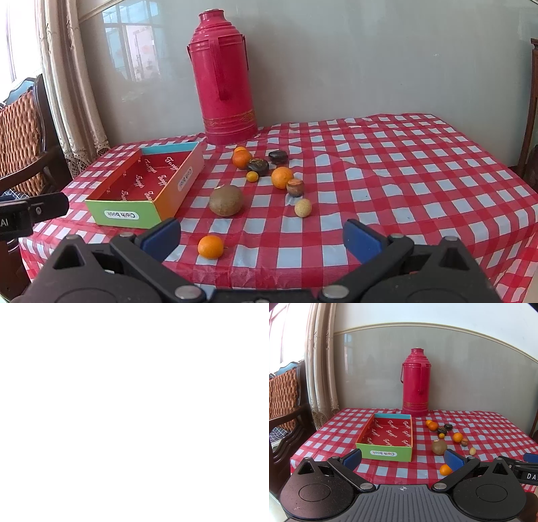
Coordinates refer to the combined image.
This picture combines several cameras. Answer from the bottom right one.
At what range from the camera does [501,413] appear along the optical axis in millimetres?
762

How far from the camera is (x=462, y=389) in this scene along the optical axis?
2.399 feet

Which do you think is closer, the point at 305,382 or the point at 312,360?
the point at 312,360

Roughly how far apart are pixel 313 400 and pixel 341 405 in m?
0.218

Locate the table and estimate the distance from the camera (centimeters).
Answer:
[487, 424], 58.2 centimeters

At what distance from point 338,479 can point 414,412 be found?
1.983 ft

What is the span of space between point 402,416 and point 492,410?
0.702 metres

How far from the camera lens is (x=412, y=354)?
570 mm

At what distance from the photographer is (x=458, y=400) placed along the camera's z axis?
2.495 feet

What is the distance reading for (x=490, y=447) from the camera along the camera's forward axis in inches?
15.79

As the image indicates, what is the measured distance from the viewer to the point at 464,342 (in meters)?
0.609

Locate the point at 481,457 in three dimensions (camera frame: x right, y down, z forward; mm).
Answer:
(271, 131, 353)

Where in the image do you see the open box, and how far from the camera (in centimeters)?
[386,438], 47.4 centimeters

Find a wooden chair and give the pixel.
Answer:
(284, 407)

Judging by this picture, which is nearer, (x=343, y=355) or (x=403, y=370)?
(x=403, y=370)

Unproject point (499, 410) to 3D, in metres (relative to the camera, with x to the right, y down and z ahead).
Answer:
(0.749, -0.071, 0.752)

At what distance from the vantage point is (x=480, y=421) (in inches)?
24.13

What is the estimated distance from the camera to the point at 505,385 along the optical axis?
2.218 ft

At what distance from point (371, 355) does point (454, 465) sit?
768 millimetres
